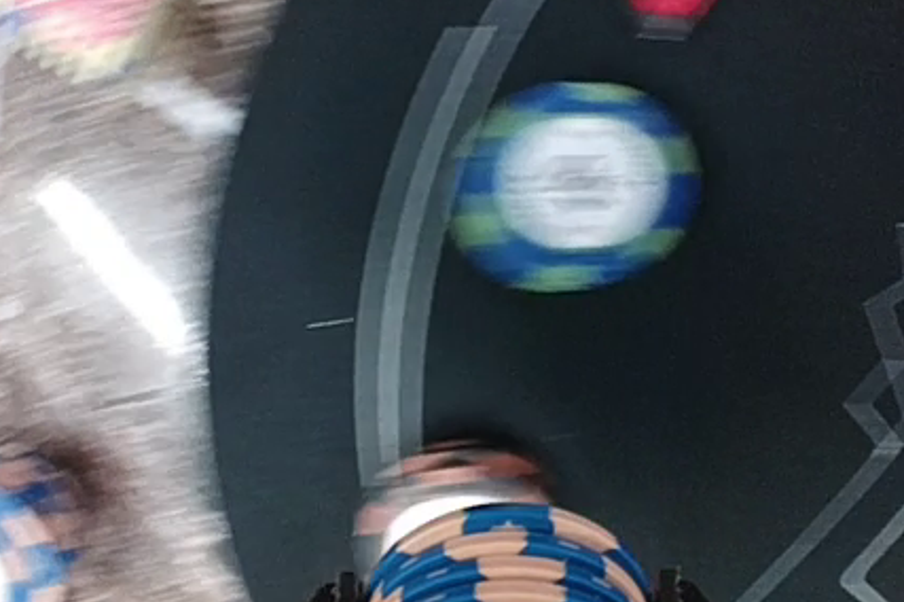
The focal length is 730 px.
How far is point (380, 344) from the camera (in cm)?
16.0
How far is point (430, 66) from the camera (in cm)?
15.4
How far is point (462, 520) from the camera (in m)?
0.088
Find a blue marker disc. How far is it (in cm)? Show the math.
Pixel: (581, 174)
Opposite edges: (575, 83), (575, 289)
Apparent size = 289 − 83 = 206 px
Physical size ≈ 4.1 cm
Depth = focal length × physical size / apparent size = 730 × 4.1 / 206 = 14.5 cm
